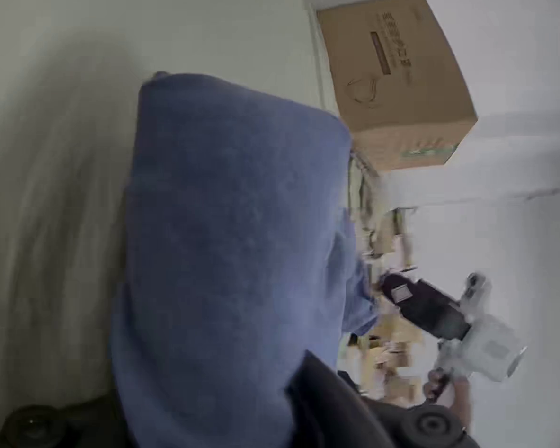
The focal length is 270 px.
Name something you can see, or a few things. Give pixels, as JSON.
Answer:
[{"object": "blue cloth", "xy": [221, 263]}]

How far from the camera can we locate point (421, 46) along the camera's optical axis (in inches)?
31.63

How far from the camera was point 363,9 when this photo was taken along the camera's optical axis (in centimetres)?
86.0

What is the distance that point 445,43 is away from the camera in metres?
0.778

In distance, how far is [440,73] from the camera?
30.67 inches

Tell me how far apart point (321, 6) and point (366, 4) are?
19.1 centimetres

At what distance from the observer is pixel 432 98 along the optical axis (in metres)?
0.783

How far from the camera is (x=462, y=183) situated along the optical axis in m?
1.836

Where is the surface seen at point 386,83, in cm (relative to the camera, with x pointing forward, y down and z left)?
(83.5, -48.6, -39.7)

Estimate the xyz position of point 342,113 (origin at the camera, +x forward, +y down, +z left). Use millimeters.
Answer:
(873, -376, -225)

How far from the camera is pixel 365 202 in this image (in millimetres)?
868

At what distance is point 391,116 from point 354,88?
16.5 centimetres

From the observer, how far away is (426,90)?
31.10 inches
